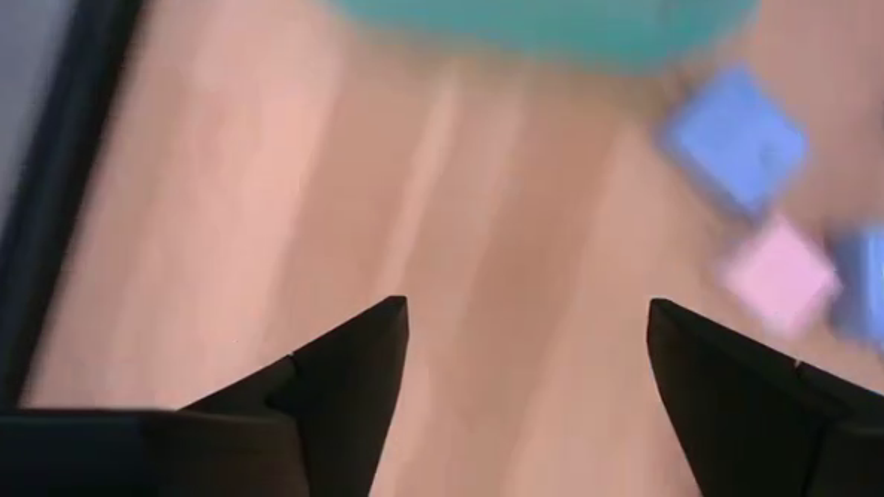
hand lined up w/ the loose blocks at pixel column 738, row 137 to within 5 centimeters?

no

From the tips of the fingers, how far forward along the approach axis is the loose blocks at pixel column 738, row 137 in cm? Tell me briefly.

Looks like 12 centimeters.

